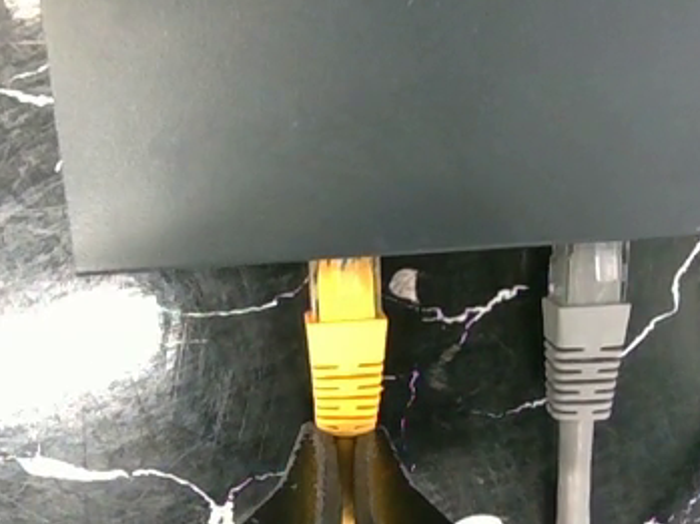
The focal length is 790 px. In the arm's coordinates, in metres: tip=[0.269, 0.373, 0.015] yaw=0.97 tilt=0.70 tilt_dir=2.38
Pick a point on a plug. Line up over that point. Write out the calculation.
Plug: pixel (345, 362)
Where the gripper would land: (347, 442)
Gap right in the image ≈ -0.001 m
Gap up in the image ≈ 0.017 m
Image right, in the arm's axes = (cos(yaw), sin(yaw)) = (cos(0.97), sin(0.97)) = (0.565, 0.825)
Image up, in the arm's axes = (-sin(yaw), cos(yaw)) = (-0.825, 0.565)
Move = gap right * image right + gap up * image up = -0.001 * (0.565, 0.825) + 0.017 * (-0.825, 0.565) = (-0.015, 0.009) m
Goal = tip + move = (0.269, 0.373) + (-0.015, 0.009) = (0.254, 0.382) m
Distance to move = sqrt((-0.015)^2 + 0.009^2) = 0.017 m
Lined up already (within 0.02 m)? 0.017 < 0.02, so yes
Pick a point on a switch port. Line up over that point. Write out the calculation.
Switch port: pixel (347, 247)
Where the gripper would land: (347, 442)
Gap right in the image ≈ -0.002 m
Gap up in the image ≈ 0.039 m
Image right, in the arm's axes = (cos(yaw), sin(yaw)) = (cos(0.97), sin(0.97)) = (0.565, 0.825)
Image up, in the arm's axes = (-sin(yaw), cos(yaw)) = (-0.825, 0.565)
Move = gap right * image right + gap up * image up = -0.002 * (0.565, 0.825) + 0.039 * (-0.825, 0.565) = (-0.033, 0.020) m
Goal = tip + move = (0.269, 0.373) + (-0.033, 0.020) = (0.236, 0.393) m
Distance to move = sqrt((-0.033)^2 + 0.020^2) = 0.039 m
Lined up already (within 0.02 m)? 0.039 >= 0.02, so no
